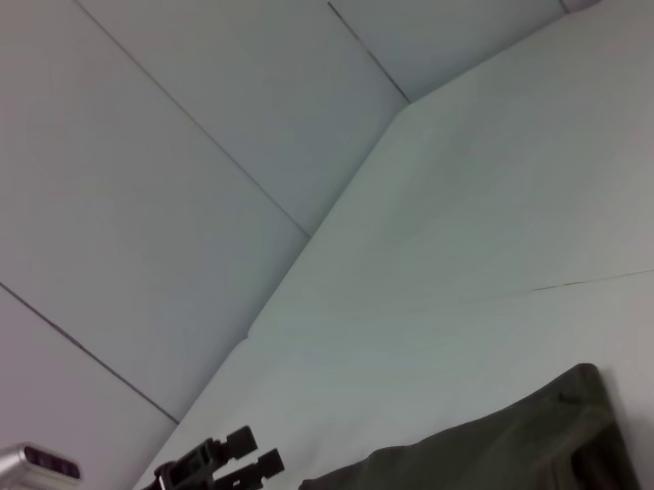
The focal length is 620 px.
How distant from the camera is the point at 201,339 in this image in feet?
3.24

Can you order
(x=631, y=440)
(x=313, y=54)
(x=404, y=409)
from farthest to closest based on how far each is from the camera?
1. (x=313, y=54)
2. (x=404, y=409)
3. (x=631, y=440)

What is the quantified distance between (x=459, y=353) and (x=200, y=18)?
2.542 ft

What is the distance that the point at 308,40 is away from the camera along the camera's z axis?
116.1 centimetres

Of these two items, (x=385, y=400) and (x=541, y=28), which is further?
(x=541, y=28)

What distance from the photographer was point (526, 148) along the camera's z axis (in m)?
0.72

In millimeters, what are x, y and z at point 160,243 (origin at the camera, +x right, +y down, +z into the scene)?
(-268, -8, 969)

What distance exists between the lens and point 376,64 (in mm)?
1230

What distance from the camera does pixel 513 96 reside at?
0.87 metres

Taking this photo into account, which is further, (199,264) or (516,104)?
(199,264)

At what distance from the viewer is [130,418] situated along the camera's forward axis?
91.2 cm

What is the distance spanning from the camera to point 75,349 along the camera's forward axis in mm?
882

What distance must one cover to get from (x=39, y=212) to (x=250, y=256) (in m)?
0.33

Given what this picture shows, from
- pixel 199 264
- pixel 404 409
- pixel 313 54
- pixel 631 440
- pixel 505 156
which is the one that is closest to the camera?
pixel 631 440

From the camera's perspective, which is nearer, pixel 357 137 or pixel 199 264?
pixel 199 264

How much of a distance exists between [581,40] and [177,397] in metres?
0.77

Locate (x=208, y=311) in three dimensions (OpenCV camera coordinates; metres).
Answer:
(-0.200, 0.103, 1.001)

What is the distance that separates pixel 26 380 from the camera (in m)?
0.84

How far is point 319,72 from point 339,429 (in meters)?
0.77

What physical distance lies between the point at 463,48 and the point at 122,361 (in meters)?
0.77

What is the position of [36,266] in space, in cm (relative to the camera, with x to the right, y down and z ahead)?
(-41.1, 2.6, 86.7)

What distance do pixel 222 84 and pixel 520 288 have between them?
27.64 inches

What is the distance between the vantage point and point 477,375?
492 mm
